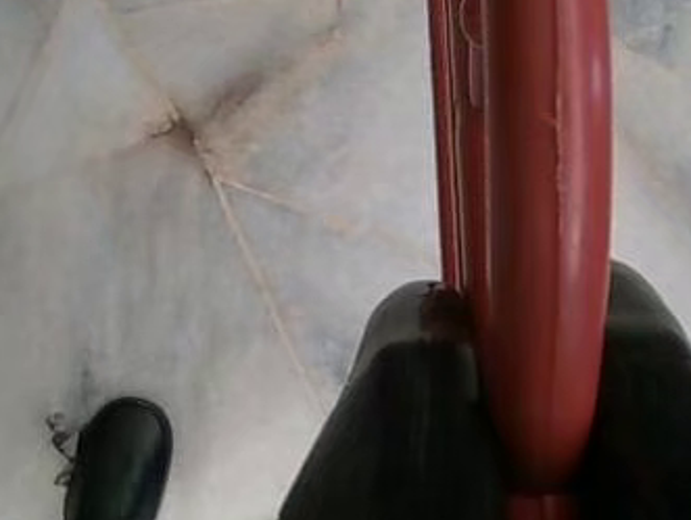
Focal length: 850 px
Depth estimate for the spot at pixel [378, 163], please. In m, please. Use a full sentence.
From where the picture was taken, the spot at pixel [378, 163] is about 0.675 metres away.
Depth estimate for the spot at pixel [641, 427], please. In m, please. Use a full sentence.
From where the picture was taken, the spot at pixel [641, 427] is about 0.061 metres away.
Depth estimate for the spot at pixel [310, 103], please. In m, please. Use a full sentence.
From where the picture was taken, the spot at pixel [310, 103] is about 0.666 metres away.
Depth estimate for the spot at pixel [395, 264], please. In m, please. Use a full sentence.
From where the picture was taken, the spot at pixel [395, 264] is about 0.680 metres away.
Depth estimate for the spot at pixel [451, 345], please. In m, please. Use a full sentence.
From where the picture was taken, the spot at pixel [451, 345] is about 0.069 metres away.
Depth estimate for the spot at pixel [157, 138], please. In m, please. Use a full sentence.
From where the picture was taken, the spot at pixel [157, 138] is about 0.652 metres away.
